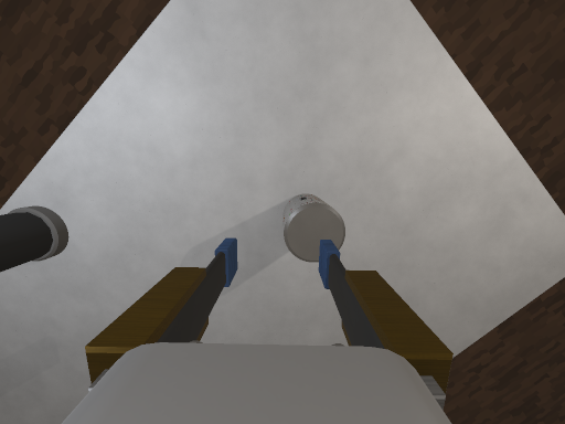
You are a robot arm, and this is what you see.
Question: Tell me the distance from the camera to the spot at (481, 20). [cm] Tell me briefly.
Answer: Approximately 112.5 cm.

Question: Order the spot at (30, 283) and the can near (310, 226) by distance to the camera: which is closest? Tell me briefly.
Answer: Going with the can near (310, 226).

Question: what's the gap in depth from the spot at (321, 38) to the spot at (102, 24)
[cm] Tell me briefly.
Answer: The spot at (102, 24) is 80.9 cm farther back.

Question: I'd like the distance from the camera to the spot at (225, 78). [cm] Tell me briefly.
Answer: Roughly 32.0 cm from the viewpoint.

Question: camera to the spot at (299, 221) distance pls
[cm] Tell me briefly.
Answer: 24.8 cm from the camera.

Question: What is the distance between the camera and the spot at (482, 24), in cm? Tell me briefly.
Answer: 112.9 cm or so.

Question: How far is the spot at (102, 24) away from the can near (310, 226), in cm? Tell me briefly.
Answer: Around 164.4 cm.

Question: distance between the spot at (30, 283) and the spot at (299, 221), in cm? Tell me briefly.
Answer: Straight line: 50.0 cm.

